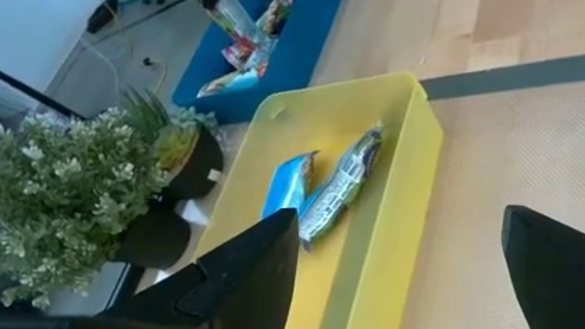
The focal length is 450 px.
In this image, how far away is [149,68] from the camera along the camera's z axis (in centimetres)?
410.5

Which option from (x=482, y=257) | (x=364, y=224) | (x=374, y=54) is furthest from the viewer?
(x=374, y=54)

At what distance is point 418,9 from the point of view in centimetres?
48.6

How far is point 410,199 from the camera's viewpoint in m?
0.330

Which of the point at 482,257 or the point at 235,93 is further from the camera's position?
the point at 235,93

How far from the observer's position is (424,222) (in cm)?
34.7

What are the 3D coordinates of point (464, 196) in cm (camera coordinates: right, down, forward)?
(13.4, 2.5, 33.5)

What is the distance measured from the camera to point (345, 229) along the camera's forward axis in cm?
39.9

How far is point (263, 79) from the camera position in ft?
1.643

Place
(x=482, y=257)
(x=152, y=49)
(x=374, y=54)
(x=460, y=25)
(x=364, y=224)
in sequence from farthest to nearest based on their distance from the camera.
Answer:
(x=152, y=49)
(x=374, y=54)
(x=460, y=25)
(x=364, y=224)
(x=482, y=257)

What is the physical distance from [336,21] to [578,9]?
0.308 m

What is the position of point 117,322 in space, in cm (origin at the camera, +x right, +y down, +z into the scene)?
(-1.6, 1.5, 4.4)

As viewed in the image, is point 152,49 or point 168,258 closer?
point 168,258

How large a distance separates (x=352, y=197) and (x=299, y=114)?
0.364 ft

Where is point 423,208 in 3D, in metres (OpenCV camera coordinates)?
(0.103, 0.035, 0.343)

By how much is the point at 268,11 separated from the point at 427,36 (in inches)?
10.84

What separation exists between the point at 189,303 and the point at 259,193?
39.5 centimetres

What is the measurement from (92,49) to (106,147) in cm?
574.3

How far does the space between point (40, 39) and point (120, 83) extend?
1.388m

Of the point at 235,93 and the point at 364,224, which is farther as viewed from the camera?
the point at 235,93

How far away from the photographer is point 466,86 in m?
0.386

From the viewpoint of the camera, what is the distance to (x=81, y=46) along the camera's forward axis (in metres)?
5.465

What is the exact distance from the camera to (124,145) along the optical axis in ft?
1.567
